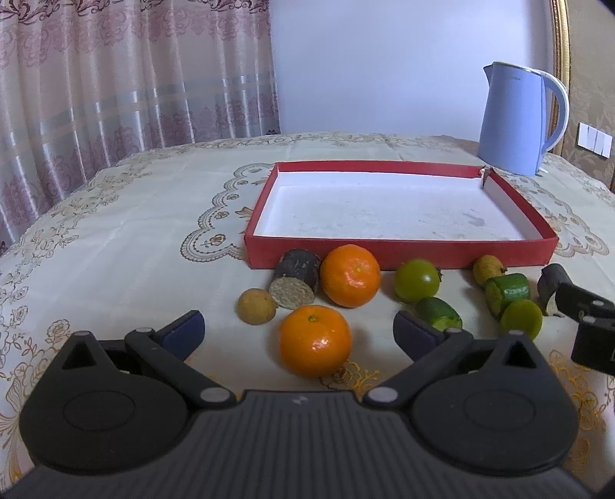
The red tray or the blue electric kettle: which one is nearer the camera?
red tray
Depth to the green round fruit seen at (417, 281), please. (in cm)
19
I want to know how far the small tan fruit seen at (256, 306) is from the camera. (in cm)
19
